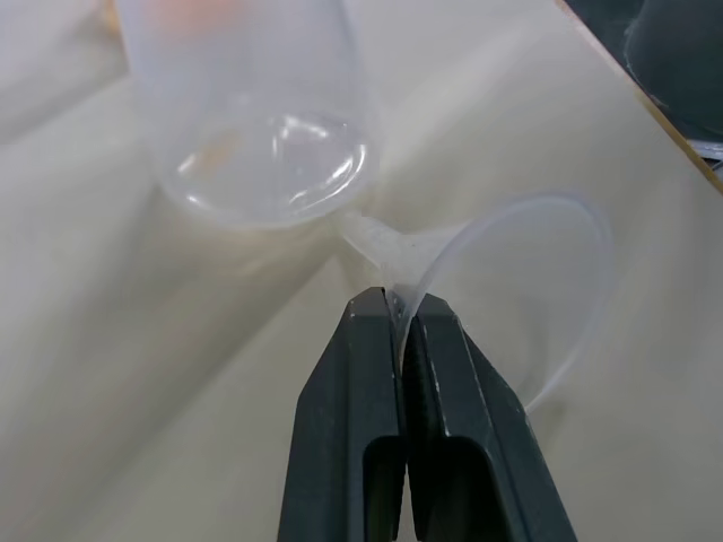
Q1. quick q: pixel (524, 364) under 5 centimeters from the cam?
A1. No.

Q2. If you measured from the camera, how much farther would pixel (427, 145) be than pixel (485, 393) in cm? Number only.
A2. 12.1

Q3. Can you tell me whether pixel (322, 245) or pixel (307, 385) is closer to the camera?
A3. pixel (307, 385)

Q4. What's the distance from my viewpoint to pixel (425, 381) in cm? Number only.
A4. 6.5

